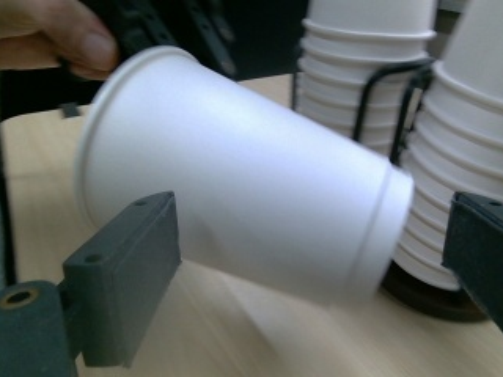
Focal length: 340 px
The cup @ [247, 189] has a width of 2.8 in.
The span of the cup @ [247, 189] along its longest direction is 4.7 in.
